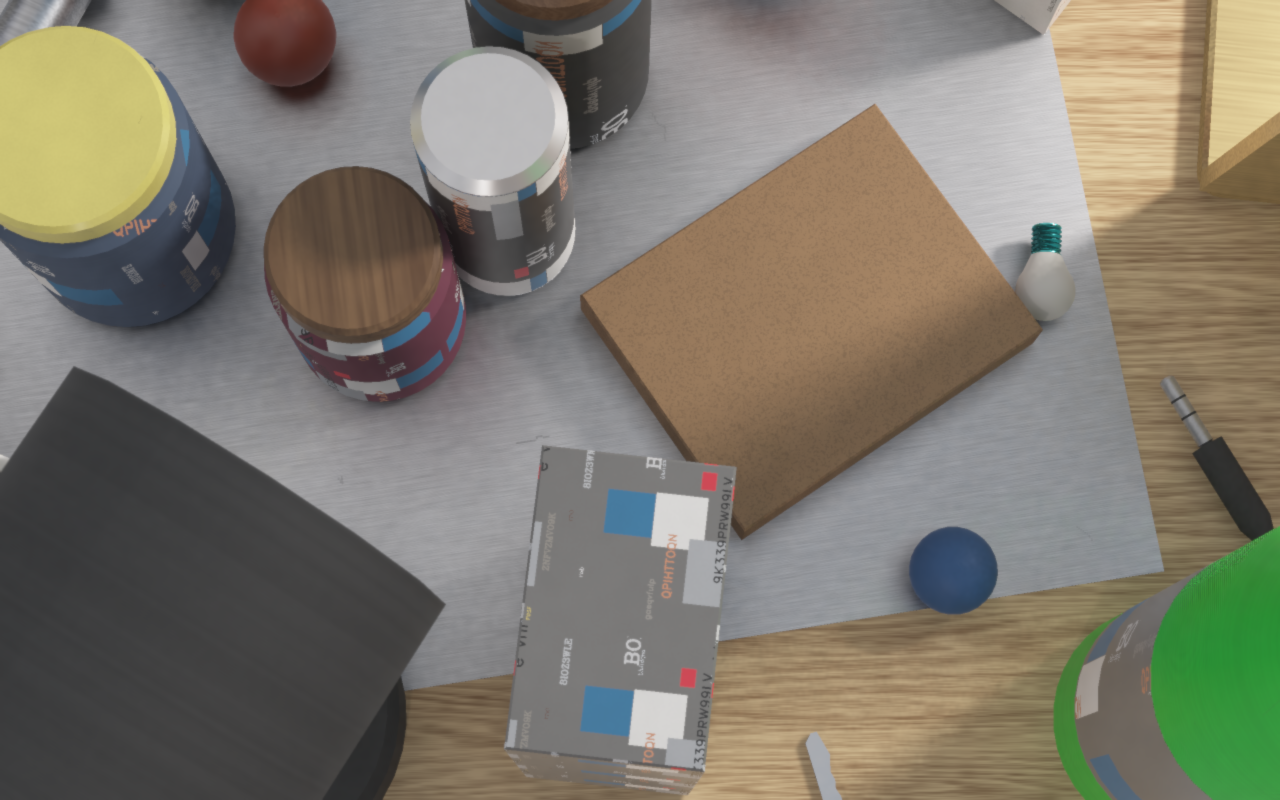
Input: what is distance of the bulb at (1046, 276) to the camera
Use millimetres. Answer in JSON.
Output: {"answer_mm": 838}
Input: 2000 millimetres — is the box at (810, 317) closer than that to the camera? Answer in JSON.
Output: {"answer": true}
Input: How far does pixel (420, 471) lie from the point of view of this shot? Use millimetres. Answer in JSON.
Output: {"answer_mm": 842}
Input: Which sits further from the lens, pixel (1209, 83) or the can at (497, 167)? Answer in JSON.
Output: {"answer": "pixel (1209, 83)"}
